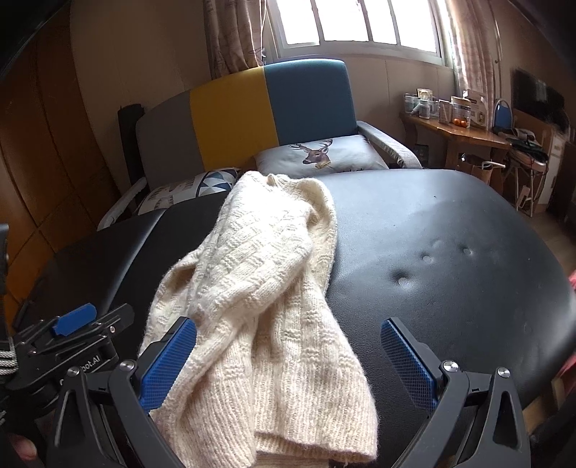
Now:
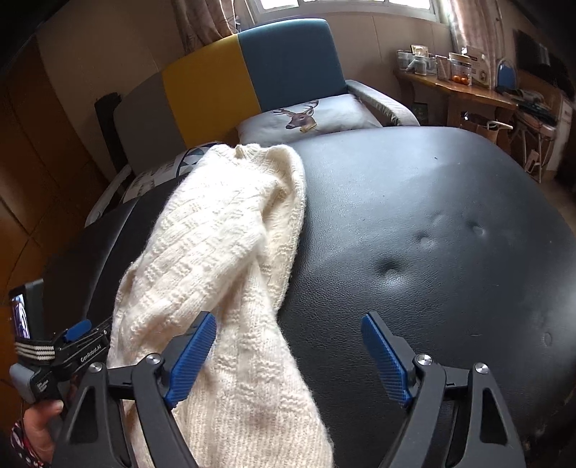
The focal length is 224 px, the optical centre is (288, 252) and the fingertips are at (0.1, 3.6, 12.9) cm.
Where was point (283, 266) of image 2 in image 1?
[324, 270]
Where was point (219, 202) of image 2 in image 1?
[272, 218]
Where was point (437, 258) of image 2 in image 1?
[436, 270]
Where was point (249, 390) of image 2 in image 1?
[314, 352]
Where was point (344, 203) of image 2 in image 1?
[364, 230]
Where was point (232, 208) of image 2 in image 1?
[286, 223]
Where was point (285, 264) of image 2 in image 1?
[326, 269]
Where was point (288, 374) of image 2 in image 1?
[342, 340]
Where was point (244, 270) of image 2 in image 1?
[302, 268]
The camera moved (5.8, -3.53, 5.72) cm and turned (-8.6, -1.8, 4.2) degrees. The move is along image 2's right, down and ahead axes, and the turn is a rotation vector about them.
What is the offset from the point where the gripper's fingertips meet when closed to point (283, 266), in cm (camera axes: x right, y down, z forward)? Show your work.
In image 1: (324, 270)
Lens distortion: small
Corrected for the turn = (324, 270) rotated by (8.6, 1.8, -4.2) degrees = (331, 233)
Disparity in x = 331 - 283 = 48 px
Pixels from centre = 331 - 288 = 43 px
Depth = (focal length * move right - pixels from centre * move ahead) / disparity = (224 * 5.8 - 43 * 5.72) / 48 = (1299.2 - 245.96) / 48 = 1053.24 / 48 = 21.9 cm
Right of the camera = (x - centre x) * depth / focal length = (283 - 288) * 21.9 / 224 = -0.5 cm
Down from the camera = (y - centre y) * depth / focal length = (266 - 252) * 21.9 / 224 = 1.4 cm
Offset = (right, down, depth) - fingertips = (-0.5, 1.4, 21.9) - (0.1, 3.6, 12.9) = (-0.6, -2.2, 9.0) cm
Is that point where the fingertips would close? no
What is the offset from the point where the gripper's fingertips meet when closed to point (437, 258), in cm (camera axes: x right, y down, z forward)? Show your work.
In image 1: (436, 270)
Lens distortion: large, but it has little effect on this depth
Corrected for the turn = (436, 270) rotated by (8.6, 1.8, -4.2) degrees = (446, 225)
Disparity in y = 225 - 258 = -33 px
Pixels from centre = 225 - 252 = -27 px
Depth = (focal length * move down - pixels from centre * move ahead) / disparity = (224 * (-3.53) - (-27) * 5.72) / (-33) = (-790.72 - (-154.44)) / (-33) = -636.28 / (-33) = 19.3 cm
Right of the camera ~ 15.4 cm
Down from the camera ~ 0.6 cm
Offset = (right, down, depth) - fingertips = (15.4, 0.6, 19.3) - (0.1, 3.6, 12.9) = (15.3, -3.0, 6.4) cm
Is that point where the fingertips would close? no
